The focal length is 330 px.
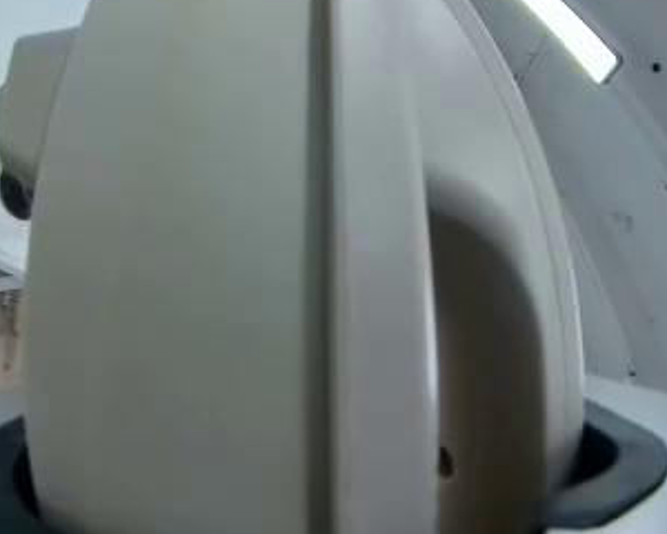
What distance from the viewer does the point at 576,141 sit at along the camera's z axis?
6.657 feet

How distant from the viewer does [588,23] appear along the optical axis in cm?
120.5

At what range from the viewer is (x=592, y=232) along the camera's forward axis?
2.13 metres

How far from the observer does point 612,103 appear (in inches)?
64.36

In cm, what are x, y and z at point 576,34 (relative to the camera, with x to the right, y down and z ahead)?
(132.6, -118.5, 128.9)

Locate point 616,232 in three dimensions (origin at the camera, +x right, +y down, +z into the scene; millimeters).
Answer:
(1961, -165, 1926)

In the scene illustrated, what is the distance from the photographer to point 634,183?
1.70 m

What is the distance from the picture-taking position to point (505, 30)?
2307mm

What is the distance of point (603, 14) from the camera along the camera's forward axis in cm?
147.3

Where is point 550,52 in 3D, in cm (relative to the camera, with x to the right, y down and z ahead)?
(166.0, -155.2, 193.9)

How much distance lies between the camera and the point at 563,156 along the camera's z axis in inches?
85.97

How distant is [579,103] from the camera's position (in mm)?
1890
